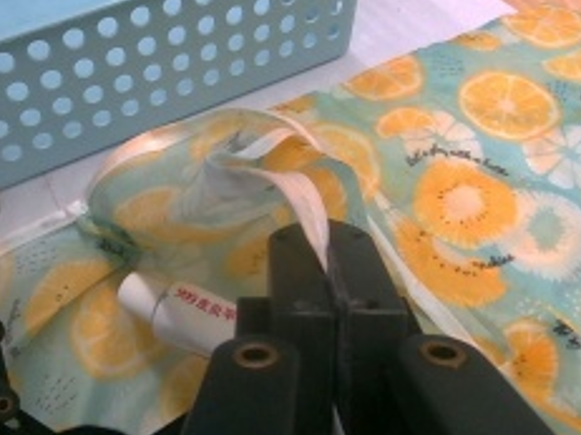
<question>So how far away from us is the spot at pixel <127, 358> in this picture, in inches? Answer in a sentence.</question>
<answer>The estimated depth of the spot at pixel <127, 358> from the camera is 8.5 inches.</answer>
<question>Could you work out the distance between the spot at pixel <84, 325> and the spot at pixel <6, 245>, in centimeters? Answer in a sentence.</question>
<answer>The segment joining the spot at pixel <84, 325> and the spot at pixel <6, 245> has a length of 5.3 centimeters.</answer>
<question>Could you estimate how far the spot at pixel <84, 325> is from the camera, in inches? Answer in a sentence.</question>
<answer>The camera sees the spot at pixel <84, 325> at a depth of 8.8 inches.</answer>
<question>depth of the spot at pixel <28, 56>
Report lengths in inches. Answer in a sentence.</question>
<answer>Seen from the camera, the spot at pixel <28, 56> lies at a depth of 8.7 inches.</answer>
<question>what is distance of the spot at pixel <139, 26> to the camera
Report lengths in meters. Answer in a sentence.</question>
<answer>The spot at pixel <139, 26> has a depth from the camera of 0.240 meters.</answer>
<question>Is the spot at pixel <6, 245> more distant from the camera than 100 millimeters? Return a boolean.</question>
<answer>True</answer>
